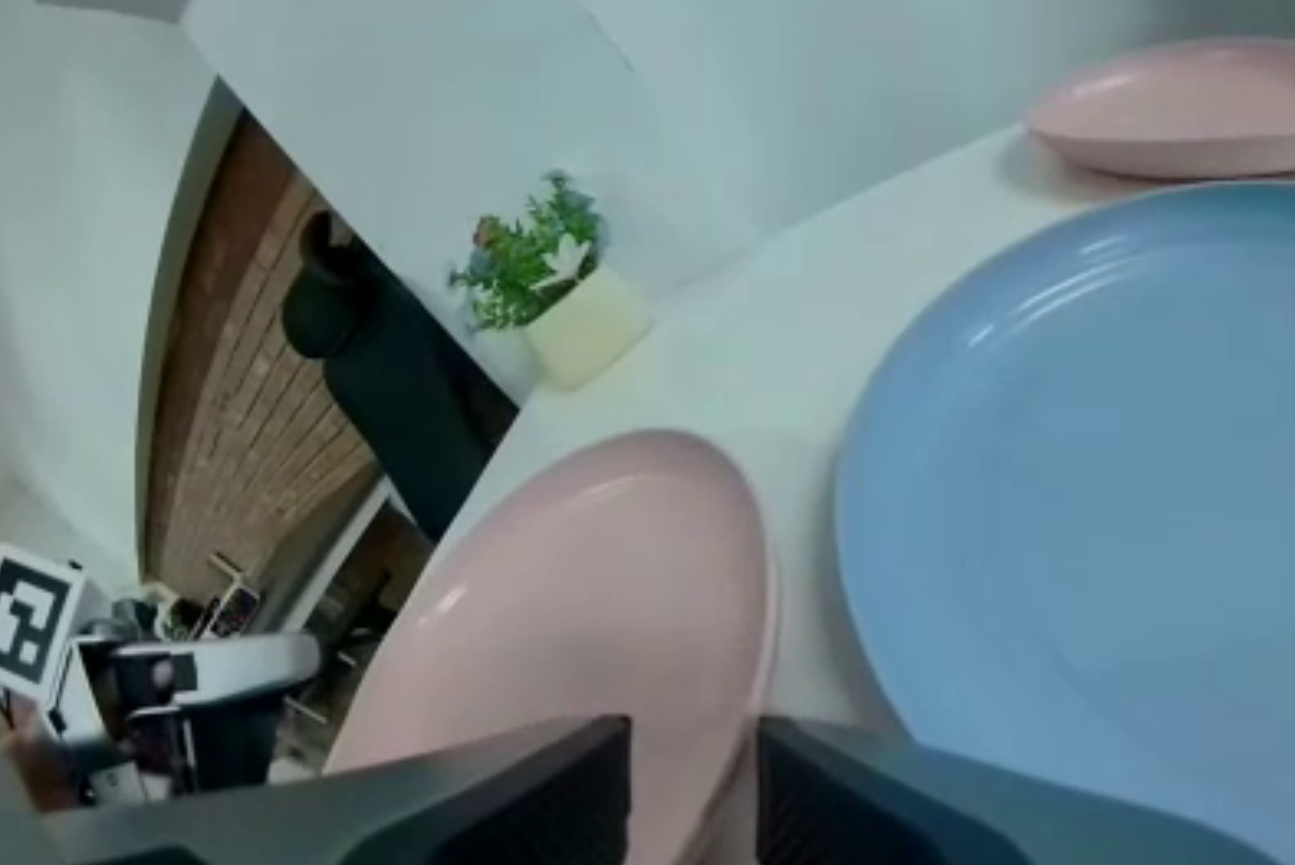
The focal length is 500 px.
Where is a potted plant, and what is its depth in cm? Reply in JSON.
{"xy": [540, 284], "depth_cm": 43.2}
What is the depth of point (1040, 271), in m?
0.168
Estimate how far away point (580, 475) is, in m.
0.268
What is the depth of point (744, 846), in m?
0.132
